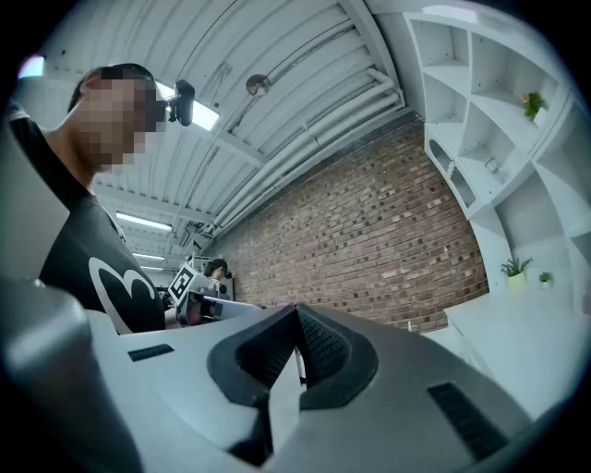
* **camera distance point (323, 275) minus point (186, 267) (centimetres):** 113
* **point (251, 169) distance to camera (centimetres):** 202
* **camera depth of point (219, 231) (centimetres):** 274
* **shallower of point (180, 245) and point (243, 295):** point (243, 295)
